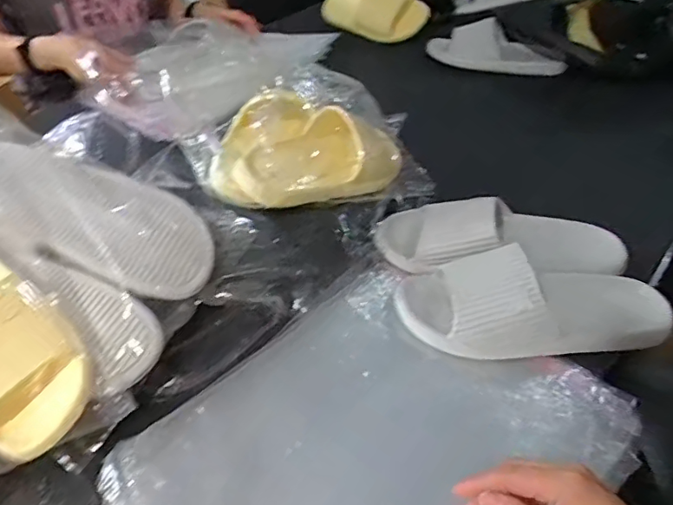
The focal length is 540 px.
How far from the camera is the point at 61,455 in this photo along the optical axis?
0.48m

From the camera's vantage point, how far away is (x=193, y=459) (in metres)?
0.46

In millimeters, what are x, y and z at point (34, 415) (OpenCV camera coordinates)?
(-248, 134, 447)

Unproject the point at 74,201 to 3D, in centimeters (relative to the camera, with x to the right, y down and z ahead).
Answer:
(-26.3, -5.1, 54.6)

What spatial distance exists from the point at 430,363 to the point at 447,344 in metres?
0.03

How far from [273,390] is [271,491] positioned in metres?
0.09

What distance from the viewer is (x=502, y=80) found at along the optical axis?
1.05 metres

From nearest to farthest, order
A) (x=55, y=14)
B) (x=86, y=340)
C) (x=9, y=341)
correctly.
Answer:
(x=9, y=341)
(x=86, y=340)
(x=55, y=14)

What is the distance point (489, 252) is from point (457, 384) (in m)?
0.15

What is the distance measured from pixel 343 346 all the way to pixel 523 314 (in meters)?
0.18

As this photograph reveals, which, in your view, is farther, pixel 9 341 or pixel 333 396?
pixel 333 396

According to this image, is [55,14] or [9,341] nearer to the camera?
[9,341]

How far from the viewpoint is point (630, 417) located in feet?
1.62

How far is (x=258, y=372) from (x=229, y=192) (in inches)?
7.95

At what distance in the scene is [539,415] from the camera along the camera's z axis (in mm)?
504

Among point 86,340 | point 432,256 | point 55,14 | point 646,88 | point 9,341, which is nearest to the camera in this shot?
point 9,341

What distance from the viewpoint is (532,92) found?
1.05 meters

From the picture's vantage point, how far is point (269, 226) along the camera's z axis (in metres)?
0.60

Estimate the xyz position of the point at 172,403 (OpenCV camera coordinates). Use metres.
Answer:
(-0.159, 0.147, 0.526)

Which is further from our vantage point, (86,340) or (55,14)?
(55,14)

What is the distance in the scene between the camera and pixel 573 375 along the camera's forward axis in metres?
0.53

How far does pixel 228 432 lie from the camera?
482 millimetres

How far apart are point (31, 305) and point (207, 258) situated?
0.548 ft
